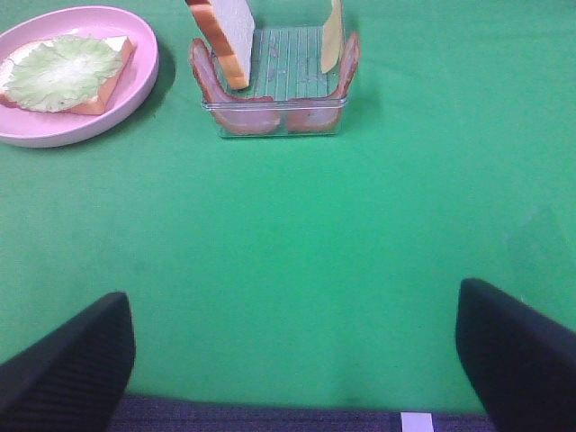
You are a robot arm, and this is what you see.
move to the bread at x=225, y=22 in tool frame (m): left by 0.052; up by 0.076; forward by 0.361
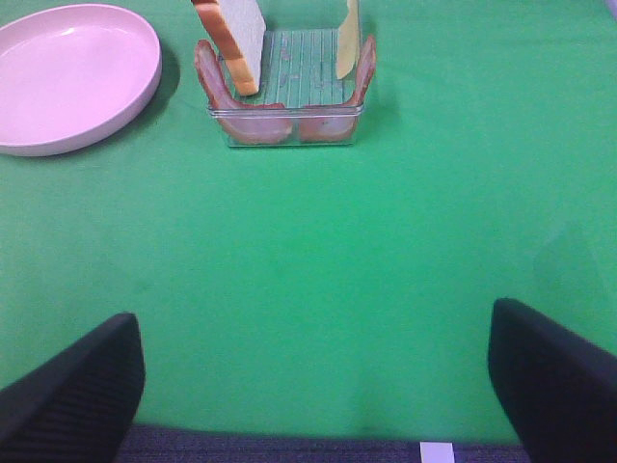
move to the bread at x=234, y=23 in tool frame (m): left by 0.058; up by 0.076; forward by 0.362
